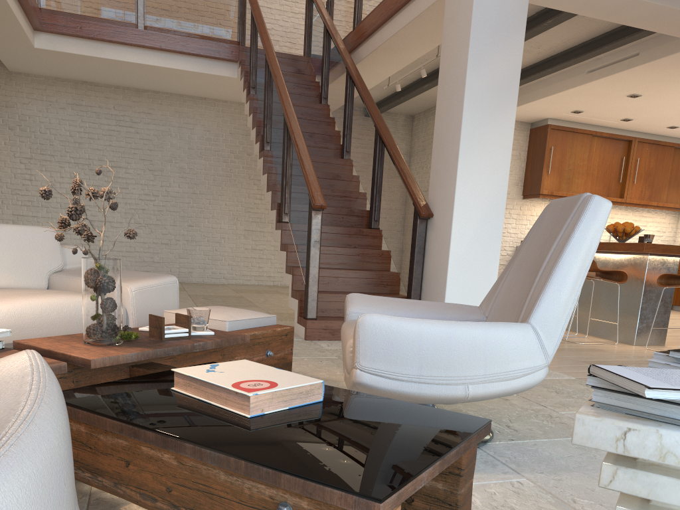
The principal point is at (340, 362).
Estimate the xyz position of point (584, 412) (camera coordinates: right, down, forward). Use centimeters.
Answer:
(41, 8, 97)

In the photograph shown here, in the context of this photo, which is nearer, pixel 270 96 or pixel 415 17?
pixel 415 17

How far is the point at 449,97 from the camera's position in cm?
439

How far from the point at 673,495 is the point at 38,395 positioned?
1.00 metres

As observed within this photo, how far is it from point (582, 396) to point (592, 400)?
243 centimetres

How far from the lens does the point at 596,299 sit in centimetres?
580

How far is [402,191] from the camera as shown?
5064 millimetres

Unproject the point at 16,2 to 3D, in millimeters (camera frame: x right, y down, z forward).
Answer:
(-3350, -3731, 5990)

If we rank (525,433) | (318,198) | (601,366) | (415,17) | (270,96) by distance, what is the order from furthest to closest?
1. (270,96)
2. (415,17)
3. (318,198)
4. (525,433)
5. (601,366)

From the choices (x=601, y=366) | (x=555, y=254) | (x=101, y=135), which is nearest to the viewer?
(x=601, y=366)

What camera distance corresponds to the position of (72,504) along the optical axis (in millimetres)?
798

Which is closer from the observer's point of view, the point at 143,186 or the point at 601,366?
the point at 601,366

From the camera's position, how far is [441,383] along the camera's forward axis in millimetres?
1948

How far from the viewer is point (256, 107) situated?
6.67 meters

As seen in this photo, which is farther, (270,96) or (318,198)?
(270,96)

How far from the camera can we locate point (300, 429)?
128 centimetres

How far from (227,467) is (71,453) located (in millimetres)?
350

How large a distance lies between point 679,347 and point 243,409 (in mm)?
5319

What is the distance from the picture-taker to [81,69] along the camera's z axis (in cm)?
782

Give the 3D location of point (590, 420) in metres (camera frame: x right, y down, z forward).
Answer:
(0.42, 0.09, 0.96)

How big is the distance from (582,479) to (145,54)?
7649mm

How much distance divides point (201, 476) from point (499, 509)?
96 centimetres

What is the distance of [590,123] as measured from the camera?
29.1ft
